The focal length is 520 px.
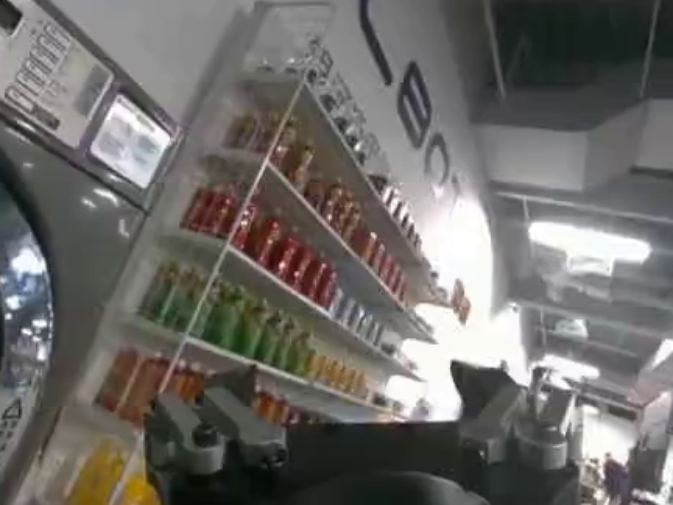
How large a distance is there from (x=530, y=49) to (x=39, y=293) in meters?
5.039

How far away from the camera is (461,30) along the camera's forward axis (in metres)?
4.091

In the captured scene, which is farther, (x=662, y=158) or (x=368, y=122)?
(x=662, y=158)

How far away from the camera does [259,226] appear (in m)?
1.881

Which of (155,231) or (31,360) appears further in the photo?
(155,231)

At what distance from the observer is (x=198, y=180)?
1840 millimetres

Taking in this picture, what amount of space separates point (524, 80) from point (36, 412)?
497.3 centimetres

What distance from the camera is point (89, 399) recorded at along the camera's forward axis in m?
1.578

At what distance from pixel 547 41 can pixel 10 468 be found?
16.532 ft

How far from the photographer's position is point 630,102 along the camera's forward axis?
4.210m

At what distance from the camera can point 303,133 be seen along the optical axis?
6.827 feet

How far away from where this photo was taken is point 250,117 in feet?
6.205

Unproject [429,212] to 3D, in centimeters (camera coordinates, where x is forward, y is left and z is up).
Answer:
(428.5, -76.7, 32.8)

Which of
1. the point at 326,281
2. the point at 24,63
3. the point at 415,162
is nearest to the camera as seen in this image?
the point at 24,63

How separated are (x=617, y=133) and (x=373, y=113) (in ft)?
8.514

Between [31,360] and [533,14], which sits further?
[533,14]

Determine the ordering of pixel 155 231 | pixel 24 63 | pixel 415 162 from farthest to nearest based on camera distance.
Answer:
1. pixel 415 162
2. pixel 155 231
3. pixel 24 63

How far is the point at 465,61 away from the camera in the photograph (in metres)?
4.280

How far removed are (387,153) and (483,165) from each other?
7.935 feet

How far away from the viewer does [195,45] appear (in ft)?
5.919

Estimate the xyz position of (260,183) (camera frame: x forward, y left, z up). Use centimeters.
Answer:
(183.4, 26.8, 24.5)

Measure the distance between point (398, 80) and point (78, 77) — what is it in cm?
294.1

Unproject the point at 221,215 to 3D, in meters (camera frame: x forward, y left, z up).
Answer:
(1.720, 0.381, 0.122)
